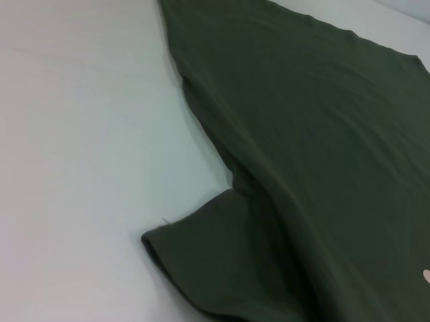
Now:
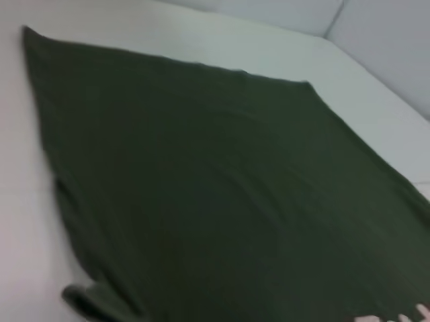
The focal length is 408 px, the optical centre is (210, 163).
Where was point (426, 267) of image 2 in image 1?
out of view
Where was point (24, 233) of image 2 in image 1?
[157, 114]
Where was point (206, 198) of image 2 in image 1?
[319, 130]
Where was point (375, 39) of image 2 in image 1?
out of view
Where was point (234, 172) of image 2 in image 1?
[345, 115]
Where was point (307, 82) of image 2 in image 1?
[416, 57]
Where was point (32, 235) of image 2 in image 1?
[163, 117]
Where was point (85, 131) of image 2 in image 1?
[207, 47]
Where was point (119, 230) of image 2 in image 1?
[240, 133]
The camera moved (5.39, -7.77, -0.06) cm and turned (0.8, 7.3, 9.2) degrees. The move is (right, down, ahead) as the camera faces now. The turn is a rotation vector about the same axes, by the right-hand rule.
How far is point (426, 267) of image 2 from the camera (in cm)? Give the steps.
In image 1: out of view, so can't triangulate
Depth: about 47.2 cm
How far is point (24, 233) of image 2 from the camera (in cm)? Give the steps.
In image 1: (157, 114)
Lens distortion: small
Corrected for the turn = (157, 114) rotated by (-0.8, -7.3, -9.2) degrees = (96, 132)
Disparity in y = 132 - 233 = -101 px
Pixels from centre = 132 - 163 = -31 px
Depth = (focal length * move down - pixels from centre * move ahead) / disparity = (408 * (-7.77) - (-31) * (-0.06)) / (-101) = (-3170.16 - 1.86) / (-101) = -3172.02 / (-101) = 31.4 cm
